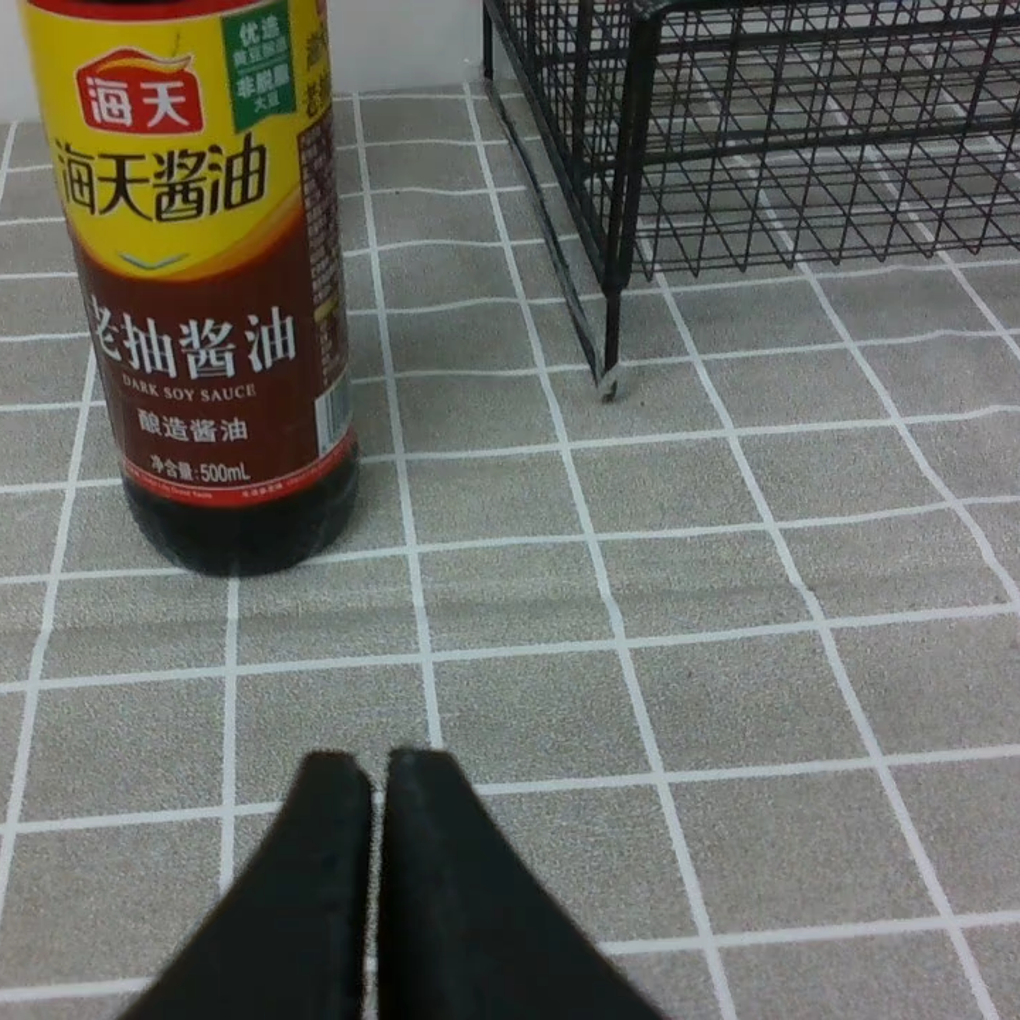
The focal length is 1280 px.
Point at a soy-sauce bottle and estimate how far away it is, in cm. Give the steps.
Location: (211, 284)
Opposite edges: (81, 291), (341, 272)
Size in the image = sqrt((341 - 81)^2 + (291 - 272)^2) = 261 px
True size: about 6.1 cm
Distance from the camera = focal length * true size / size in the image = 1280 * 6.1 / 261 = 29.9 cm
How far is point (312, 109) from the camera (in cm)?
26.8
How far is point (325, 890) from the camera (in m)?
0.089
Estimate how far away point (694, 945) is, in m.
0.267
